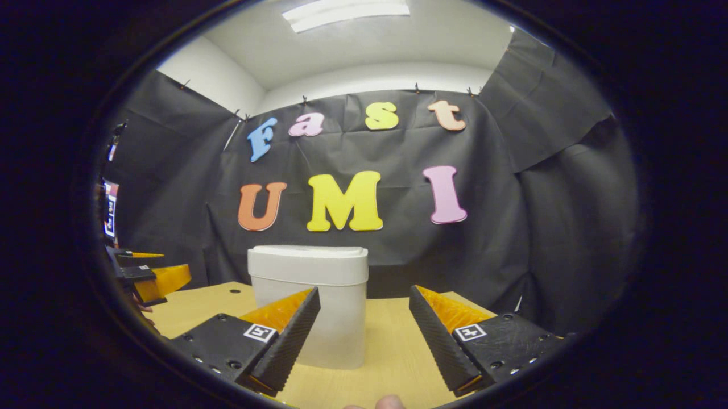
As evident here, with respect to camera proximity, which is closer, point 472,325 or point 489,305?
point 472,325

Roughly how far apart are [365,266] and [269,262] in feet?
0.481

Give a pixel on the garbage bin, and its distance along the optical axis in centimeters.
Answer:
(338, 317), 22.8 centimeters

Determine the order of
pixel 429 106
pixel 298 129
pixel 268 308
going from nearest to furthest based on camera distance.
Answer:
pixel 268 308 → pixel 429 106 → pixel 298 129

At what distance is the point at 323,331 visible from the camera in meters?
0.224

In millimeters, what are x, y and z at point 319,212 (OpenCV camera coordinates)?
(-215, 3, 812)

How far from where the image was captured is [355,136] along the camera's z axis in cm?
89.7

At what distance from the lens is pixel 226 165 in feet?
3.036

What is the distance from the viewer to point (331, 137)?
35.88 inches

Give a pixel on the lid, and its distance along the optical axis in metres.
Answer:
(307,257), 0.233 metres

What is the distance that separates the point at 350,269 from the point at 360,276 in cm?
2.3

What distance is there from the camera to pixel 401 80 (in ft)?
4.551

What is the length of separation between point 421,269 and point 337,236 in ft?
1.302

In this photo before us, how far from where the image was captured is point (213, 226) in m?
0.806

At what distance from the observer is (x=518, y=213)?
64.9 cm

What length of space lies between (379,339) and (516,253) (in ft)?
2.491

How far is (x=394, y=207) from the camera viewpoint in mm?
772

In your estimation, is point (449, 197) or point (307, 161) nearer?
point (449, 197)

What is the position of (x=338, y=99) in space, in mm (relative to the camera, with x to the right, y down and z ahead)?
(-193, -870, 1009)

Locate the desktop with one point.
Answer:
(393, 351)
